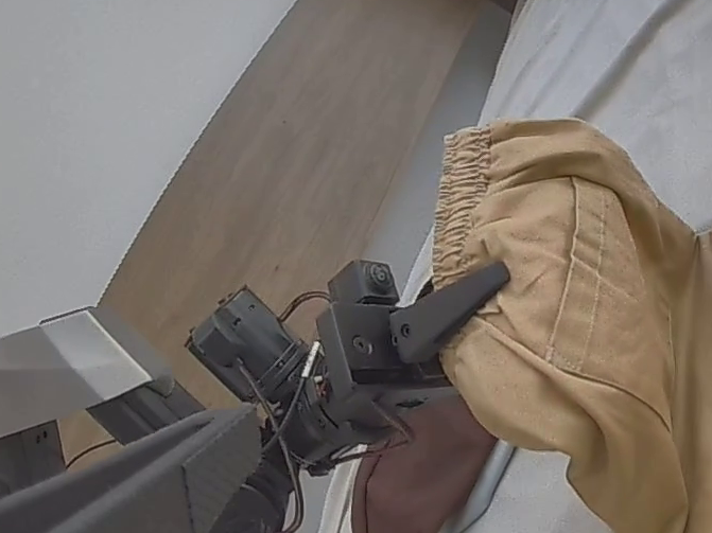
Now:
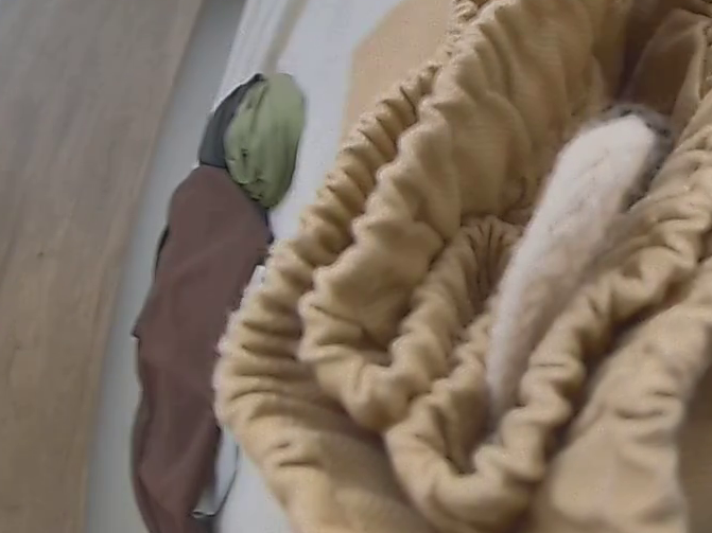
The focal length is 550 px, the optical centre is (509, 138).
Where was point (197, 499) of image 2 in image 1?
[442, 524]
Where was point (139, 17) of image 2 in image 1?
[394, 73]
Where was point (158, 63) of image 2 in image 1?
[406, 117]
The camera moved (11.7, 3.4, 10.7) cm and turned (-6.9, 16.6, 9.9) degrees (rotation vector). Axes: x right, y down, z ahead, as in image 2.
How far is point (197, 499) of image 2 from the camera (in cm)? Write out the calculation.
Match in image 1: (442, 524)
Lens distortion: too large to triangulate
Depth ≈ 35.6 cm
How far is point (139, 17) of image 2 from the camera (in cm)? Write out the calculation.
Match in image 1: (394, 73)
Lens distortion: too large to triangulate
Depth ≈ 96.7 cm
